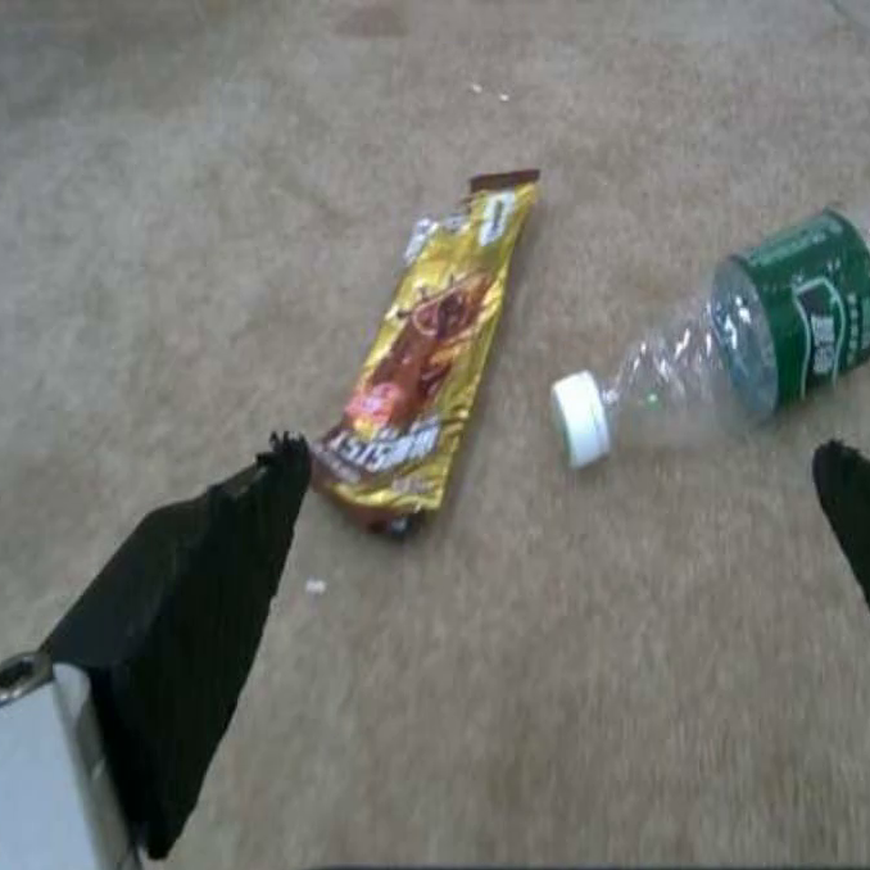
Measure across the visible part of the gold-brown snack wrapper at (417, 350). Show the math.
Physical span: about 20.6 cm
Edges: (361, 523), (475, 176)
Span in pixels = sqrt((475 - 361)^2 + (523 - 176)^2) = 365 px
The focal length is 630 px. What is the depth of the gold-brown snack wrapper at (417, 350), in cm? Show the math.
Distance from the camera = focal length * physical span / span in pixels = 630 * 20.6 / 365 = 35.6 cm
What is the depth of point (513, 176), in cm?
39.7
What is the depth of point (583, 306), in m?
0.366
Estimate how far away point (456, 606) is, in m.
0.275
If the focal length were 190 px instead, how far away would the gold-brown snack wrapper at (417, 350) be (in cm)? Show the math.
Distance from the camera = focal length * physical span / span in pixels = 190 * 20.6 / 365 = 10.7 cm
